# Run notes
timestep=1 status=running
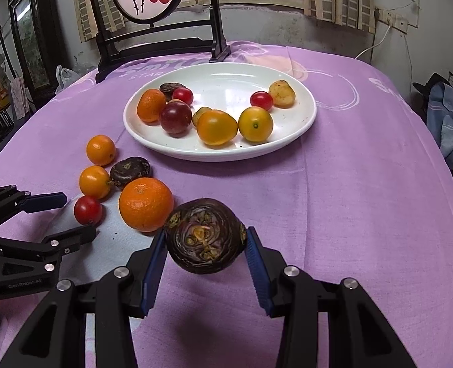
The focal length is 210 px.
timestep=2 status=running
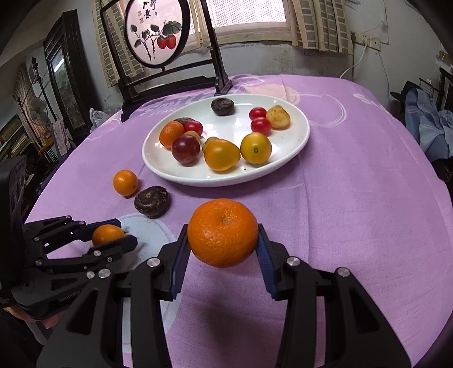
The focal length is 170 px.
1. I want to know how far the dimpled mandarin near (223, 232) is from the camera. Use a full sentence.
The camera depth at the dimpled mandarin near (223, 232) is 0.094 metres.
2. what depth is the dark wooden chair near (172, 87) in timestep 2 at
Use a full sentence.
Measured from the camera, the dark wooden chair near (172, 87) in timestep 2 is 0.456 metres away.
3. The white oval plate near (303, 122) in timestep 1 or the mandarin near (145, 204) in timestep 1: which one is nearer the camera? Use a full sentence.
Between the white oval plate near (303, 122) in timestep 1 and the mandarin near (145, 204) in timestep 1, the one that comes first in depth is the mandarin.
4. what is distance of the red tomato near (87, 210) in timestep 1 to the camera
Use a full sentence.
The depth of the red tomato near (87, 210) in timestep 1 is 0.153 metres.
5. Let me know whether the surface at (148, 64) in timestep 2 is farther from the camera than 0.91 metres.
No
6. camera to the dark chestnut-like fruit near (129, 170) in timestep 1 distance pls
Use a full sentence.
The depth of the dark chestnut-like fruit near (129, 170) in timestep 1 is 0.184 metres.
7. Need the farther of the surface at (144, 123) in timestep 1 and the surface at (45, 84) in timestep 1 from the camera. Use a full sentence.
Given the surface at (144, 123) in timestep 1 and the surface at (45, 84) in timestep 1, the farther one from the lens is the surface at (45, 84) in timestep 1.
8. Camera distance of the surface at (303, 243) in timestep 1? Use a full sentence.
Along the camera's viewing axis, the surface at (303, 243) in timestep 1 is 0.151 metres out.
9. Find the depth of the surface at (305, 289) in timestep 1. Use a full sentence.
In camera coordinates, the surface at (305, 289) in timestep 1 has a depth of 0.067 metres.
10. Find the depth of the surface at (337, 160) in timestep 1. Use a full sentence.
The surface at (337, 160) in timestep 1 appears at a camera distance of 0.201 metres.
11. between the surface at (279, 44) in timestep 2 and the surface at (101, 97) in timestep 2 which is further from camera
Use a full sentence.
Of the surface at (279, 44) in timestep 2 and the surface at (101, 97) in timestep 2, the more distant from the viewpoint is the surface at (101, 97) in timestep 2.
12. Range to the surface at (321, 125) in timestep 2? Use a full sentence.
The camera sees the surface at (321, 125) in timestep 2 at a depth of 0.242 metres.
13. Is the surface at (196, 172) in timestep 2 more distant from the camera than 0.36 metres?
No
